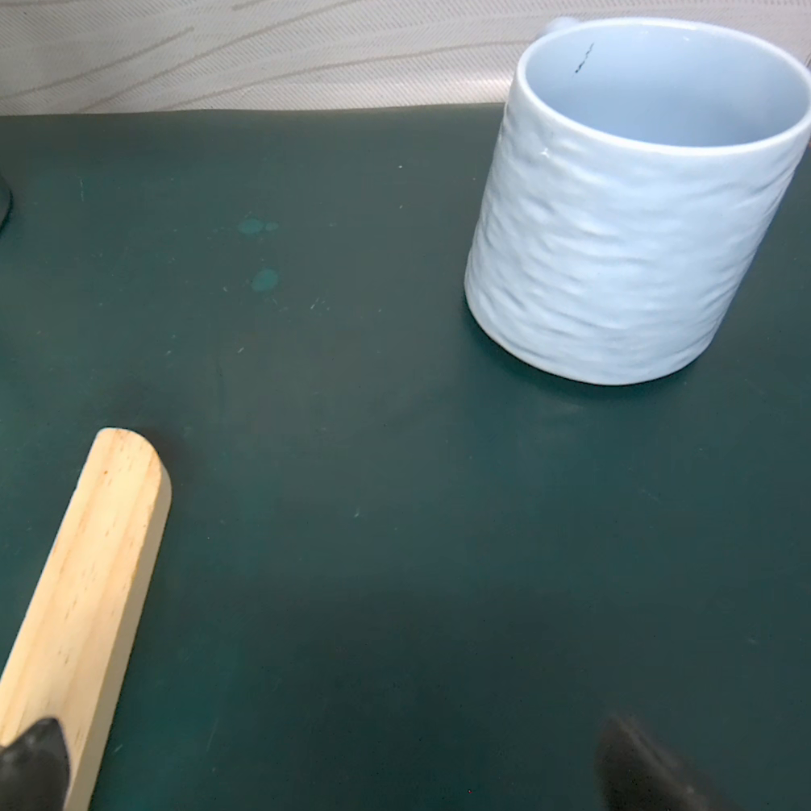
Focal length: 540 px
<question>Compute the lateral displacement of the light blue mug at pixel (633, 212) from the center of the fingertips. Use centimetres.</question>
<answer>9.6 centimetres to the right or so.</answer>
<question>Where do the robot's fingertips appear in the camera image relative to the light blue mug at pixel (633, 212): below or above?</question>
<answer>In the camera image, the robot's fingertips are below the light blue mug at pixel (633, 212).</answer>
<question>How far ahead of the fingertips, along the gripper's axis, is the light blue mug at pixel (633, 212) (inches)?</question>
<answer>Roughly 5.0 inches ahead of the tips.</answer>
